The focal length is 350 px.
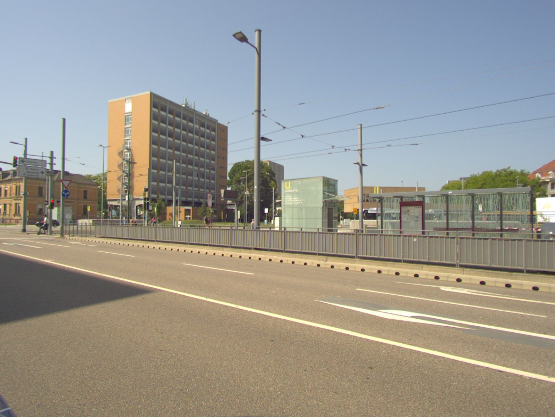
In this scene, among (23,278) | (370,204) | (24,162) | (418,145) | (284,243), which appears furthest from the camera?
(370,204)

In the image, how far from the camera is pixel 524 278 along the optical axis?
341 inches

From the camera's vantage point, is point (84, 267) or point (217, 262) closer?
point (84, 267)

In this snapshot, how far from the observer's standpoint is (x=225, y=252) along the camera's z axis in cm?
1464

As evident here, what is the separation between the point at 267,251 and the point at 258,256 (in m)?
0.47

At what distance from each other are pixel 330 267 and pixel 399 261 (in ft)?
6.88

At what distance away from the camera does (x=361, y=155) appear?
2260cm

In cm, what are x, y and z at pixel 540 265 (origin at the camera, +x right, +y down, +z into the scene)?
(614, 130, 861)

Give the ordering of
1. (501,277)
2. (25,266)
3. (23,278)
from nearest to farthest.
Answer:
(23,278)
(501,277)
(25,266)

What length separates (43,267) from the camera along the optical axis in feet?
30.9

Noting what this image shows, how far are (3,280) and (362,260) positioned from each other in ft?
31.6

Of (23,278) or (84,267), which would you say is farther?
(84,267)

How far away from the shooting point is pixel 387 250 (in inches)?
423

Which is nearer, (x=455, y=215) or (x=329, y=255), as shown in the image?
(x=329, y=255)

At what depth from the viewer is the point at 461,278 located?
29.7 feet

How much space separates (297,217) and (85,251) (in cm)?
1467

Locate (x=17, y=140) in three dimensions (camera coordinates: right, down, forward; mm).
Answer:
(-20671, -5211, 25982)

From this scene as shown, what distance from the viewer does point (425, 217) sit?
2016cm

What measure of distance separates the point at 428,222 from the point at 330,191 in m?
7.62

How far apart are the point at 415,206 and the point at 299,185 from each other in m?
8.33

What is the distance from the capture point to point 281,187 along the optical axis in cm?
2663

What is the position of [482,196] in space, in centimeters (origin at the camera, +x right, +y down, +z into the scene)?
(1055, -62, 1879)

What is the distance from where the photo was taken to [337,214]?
27.1 m
